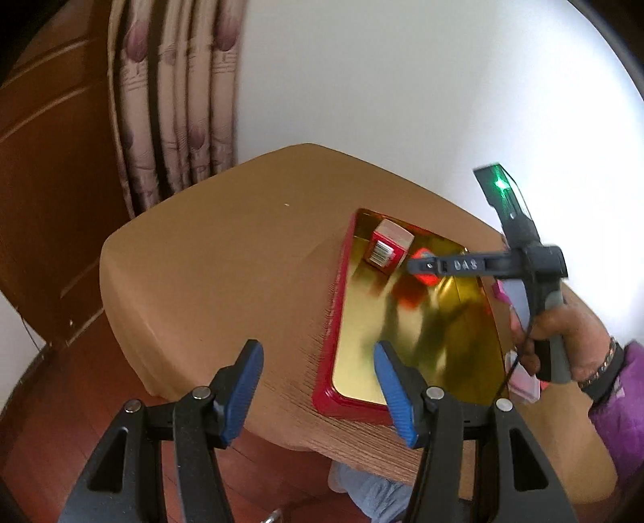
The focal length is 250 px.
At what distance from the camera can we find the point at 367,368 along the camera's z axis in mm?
219

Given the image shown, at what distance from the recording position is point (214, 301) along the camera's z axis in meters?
0.25

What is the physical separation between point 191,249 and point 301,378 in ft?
0.69

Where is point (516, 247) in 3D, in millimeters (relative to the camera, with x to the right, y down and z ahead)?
(152, -21, 145)

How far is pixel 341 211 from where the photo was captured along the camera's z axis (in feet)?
1.33

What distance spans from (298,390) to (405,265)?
21.7cm

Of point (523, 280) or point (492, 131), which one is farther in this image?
point (492, 131)

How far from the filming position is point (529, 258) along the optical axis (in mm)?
134

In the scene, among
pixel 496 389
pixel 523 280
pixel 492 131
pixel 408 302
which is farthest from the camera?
pixel 492 131

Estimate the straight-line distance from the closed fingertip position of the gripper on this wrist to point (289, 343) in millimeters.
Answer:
108

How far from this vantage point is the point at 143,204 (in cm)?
62.6

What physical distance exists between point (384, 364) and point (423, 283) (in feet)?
0.79

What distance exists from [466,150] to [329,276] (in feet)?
1.58

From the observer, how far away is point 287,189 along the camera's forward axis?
42.7 cm

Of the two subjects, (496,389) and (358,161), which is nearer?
(496,389)

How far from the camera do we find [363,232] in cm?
32.4

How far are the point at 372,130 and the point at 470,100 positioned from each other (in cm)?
27.3

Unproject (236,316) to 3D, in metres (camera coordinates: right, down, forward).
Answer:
(-0.083, 0.042, 0.239)

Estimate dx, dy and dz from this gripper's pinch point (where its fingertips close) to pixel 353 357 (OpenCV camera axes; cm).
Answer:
(3.3, 4.3, 9.5)

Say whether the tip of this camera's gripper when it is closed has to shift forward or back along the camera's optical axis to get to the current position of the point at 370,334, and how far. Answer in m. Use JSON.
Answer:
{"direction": "forward", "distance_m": 0.116}

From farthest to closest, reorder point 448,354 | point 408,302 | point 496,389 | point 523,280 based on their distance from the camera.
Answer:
point 408,302
point 448,354
point 496,389
point 523,280

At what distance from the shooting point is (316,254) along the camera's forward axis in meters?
0.32

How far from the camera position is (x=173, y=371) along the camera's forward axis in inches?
9.30

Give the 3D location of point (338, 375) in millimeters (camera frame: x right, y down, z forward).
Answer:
(18, 90, 210)

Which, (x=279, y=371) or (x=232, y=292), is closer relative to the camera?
(x=279, y=371)

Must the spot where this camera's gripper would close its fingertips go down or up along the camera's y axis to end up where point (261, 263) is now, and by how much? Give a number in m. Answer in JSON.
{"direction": "up", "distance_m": 0.048}

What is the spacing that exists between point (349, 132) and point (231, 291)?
0.55 meters
